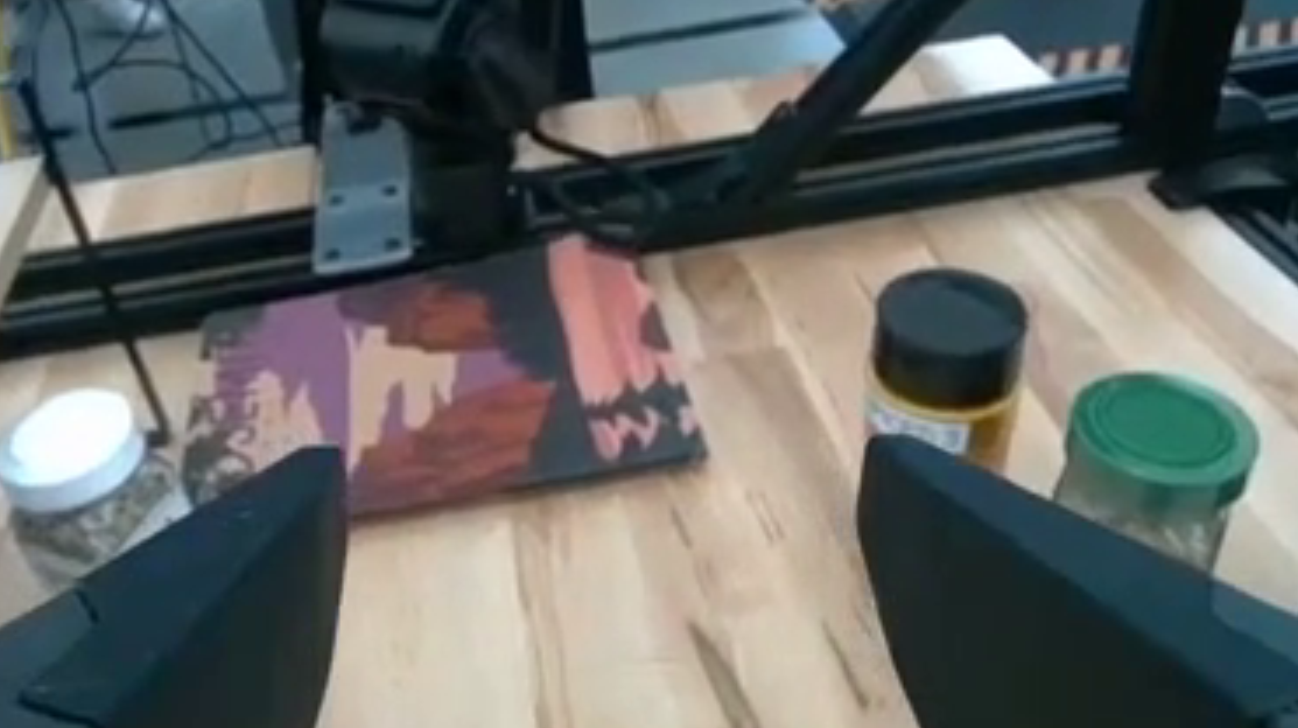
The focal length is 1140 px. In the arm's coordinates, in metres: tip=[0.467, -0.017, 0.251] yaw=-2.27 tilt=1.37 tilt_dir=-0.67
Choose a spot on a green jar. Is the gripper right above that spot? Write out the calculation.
Green jar: pixel (1163, 442)
Spot straight below the gripper: below the image
Offset right in the image ≈ 0.140 m
Offset up in the image ≈ 0.147 m
Image right, in the arm's axes = (cos(yaw), sin(yaw)) = (cos(-2.27), sin(-2.27)) = (-0.644, -0.765)
Image up, in the arm's axes = (-sin(yaw), cos(yaw)) = (0.765, -0.644)
Move = offset right * image right + offset up * image up = 0.140 * (-0.644, -0.765) + 0.147 * (0.765, -0.644) = (0.022, -0.202) m
Goal = tip + move = (0.467, -0.017) + (0.022, -0.202) = (0.489, -0.219) m
Length of the move = sqrt(0.022^2 + (-0.202)^2) = 0.203 m
Lined up (within 0.02 m)? 0.203 >= 0.02, so no
